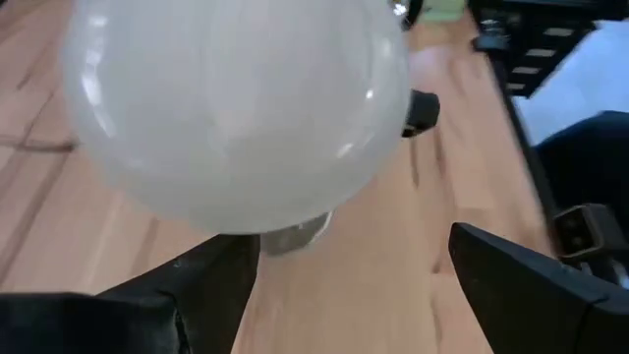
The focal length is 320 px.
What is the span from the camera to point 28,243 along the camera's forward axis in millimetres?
321

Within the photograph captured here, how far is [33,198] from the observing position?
1.140ft

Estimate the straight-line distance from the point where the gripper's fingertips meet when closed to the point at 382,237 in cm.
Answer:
25.9

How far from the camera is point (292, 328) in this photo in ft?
0.99

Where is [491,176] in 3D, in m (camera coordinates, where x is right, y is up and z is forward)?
(0.228, 0.005, 0.413)

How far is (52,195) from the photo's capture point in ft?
1.15

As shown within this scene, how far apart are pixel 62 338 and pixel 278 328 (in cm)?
28.9

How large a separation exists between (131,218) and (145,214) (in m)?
0.01

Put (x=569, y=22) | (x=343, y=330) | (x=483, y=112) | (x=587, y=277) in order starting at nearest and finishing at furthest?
1. (x=587, y=277)
2. (x=343, y=330)
3. (x=483, y=112)
4. (x=569, y=22)

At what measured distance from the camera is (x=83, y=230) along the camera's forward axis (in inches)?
13.08

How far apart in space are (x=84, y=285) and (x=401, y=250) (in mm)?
322

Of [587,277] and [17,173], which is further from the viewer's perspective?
[17,173]

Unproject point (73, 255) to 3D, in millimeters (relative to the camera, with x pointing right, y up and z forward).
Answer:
(-247, -76, 318)

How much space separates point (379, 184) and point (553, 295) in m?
0.33

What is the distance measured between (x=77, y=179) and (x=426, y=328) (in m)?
0.41

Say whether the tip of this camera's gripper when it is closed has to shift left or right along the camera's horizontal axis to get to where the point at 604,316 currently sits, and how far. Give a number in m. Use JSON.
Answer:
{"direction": "right", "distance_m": 0.038}

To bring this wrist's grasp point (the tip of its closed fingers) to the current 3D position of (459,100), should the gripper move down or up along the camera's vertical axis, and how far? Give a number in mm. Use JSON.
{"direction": "up", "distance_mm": 139}

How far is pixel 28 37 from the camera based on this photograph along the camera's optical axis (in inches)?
18.00

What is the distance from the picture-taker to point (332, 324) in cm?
30.6

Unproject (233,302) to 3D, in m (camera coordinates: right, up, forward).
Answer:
(-0.023, -0.033, 0.086)

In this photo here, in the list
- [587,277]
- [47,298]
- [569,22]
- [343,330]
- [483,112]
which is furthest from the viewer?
[569,22]

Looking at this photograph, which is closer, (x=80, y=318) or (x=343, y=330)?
(x=80, y=318)

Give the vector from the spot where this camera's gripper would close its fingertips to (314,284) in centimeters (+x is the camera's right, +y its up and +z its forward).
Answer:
(-1.3, -8.8, 21.5)

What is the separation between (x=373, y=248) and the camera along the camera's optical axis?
35.0 cm

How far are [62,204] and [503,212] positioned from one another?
0.51 meters

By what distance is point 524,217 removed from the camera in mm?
383

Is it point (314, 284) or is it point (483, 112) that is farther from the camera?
point (483, 112)
